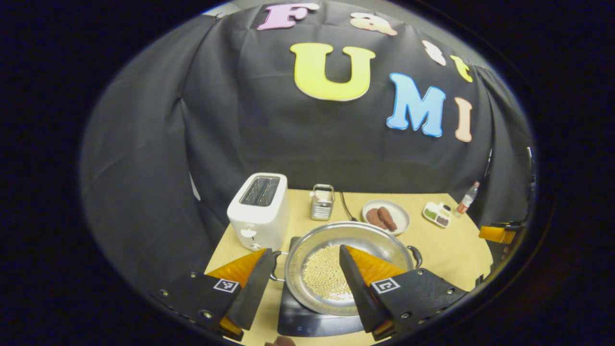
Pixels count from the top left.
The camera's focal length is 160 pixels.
Operator: Could you tell me how far apart the surface at x=345, y=115 and the white toaster at x=259, y=209 really are? Use mm. A rough figure will do. Reply in plain English.
Robot: Around 499 mm, point to point.
Operator: what is distance of the white toaster at x=259, y=209 to the camera
Use mm. A rough figure will do. Reply in plain English.
Robot: Estimated at 346 mm.
Operator: How far back from the surface at x=345, y=115 is the surface at x=363, y=166 along the optical axis? Use mm. A rough figure will do. Reply in plain English.
Robot: 118 mm more distance.
Operator: Is the surface at x=301, y=72 farther from the camera than the surface at x=334, y=141? (Y/N)
Robot: N
Operator: Which sits closer to the camera, the surface at x=237, y=71 or the surface at x=197, y=253, in this frame? Reply in plain English.
Robot: I'd say the surface at x=237, y=71.
Operator: Estimate the true distance between the surface at x=334, y=141 and the surface at x=301, y=72. Use mm. A rough figure will do. Reply in plain English.
Robot: It's about 350 mm.
Operator: Please report the distance between the lens and the surface at x=381, y=214. Use mm. A rough figure will do. Reply in plain English.
Robot: It's about 537 mm away.
